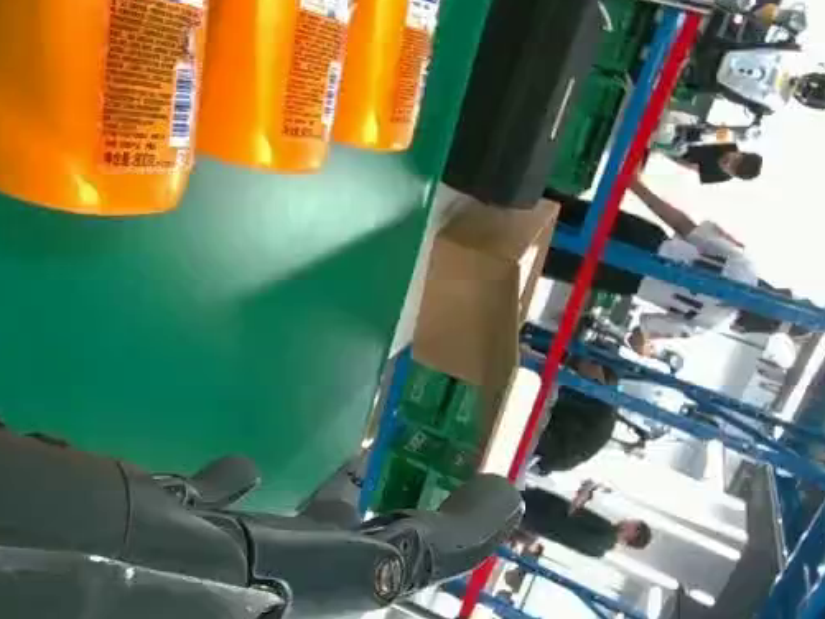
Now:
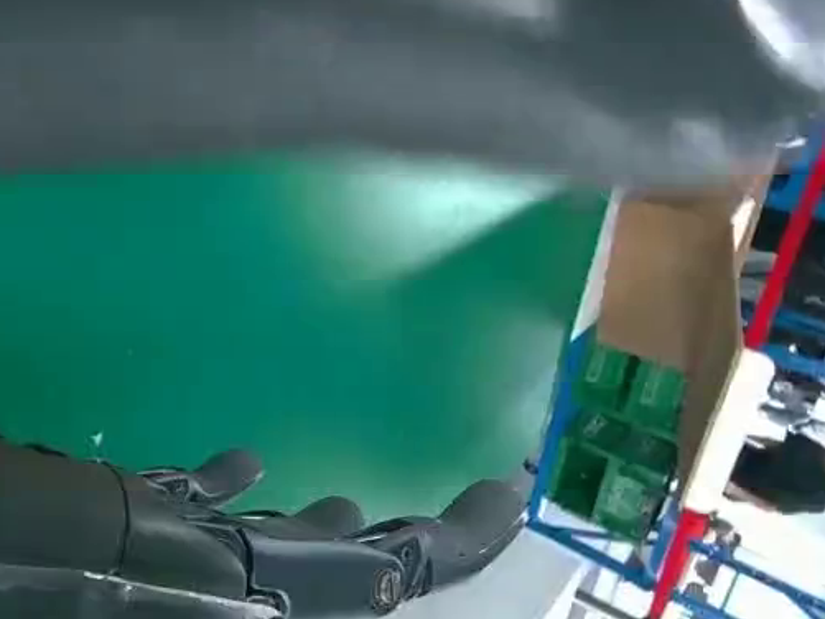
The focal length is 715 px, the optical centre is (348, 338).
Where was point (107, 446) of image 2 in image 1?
out of view
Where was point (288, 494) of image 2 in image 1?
hidden
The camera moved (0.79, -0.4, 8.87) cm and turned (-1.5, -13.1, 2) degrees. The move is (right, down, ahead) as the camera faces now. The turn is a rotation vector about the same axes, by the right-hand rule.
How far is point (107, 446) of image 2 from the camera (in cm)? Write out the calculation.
Same point in image 1: out of view, so can't triangulate
Depth by eye ≈ 32.0 cm
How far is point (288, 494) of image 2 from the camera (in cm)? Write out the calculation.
Same point in image 1: hidden, so can't triangulate
Depth by eye ≈ 47.0 cm
